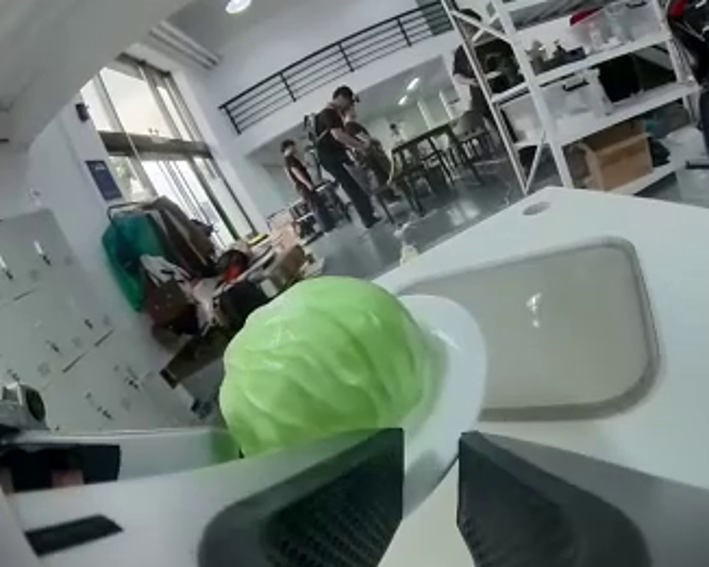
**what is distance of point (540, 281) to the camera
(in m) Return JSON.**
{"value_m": 0.335}

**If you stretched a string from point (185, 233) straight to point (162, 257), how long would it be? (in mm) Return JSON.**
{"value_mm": 491}

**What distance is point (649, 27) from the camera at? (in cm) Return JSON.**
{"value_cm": 119.3}

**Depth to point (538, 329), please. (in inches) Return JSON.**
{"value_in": 10.9}

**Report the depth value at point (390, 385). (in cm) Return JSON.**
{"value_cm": 12.4}

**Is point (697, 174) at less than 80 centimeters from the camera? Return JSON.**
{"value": false}

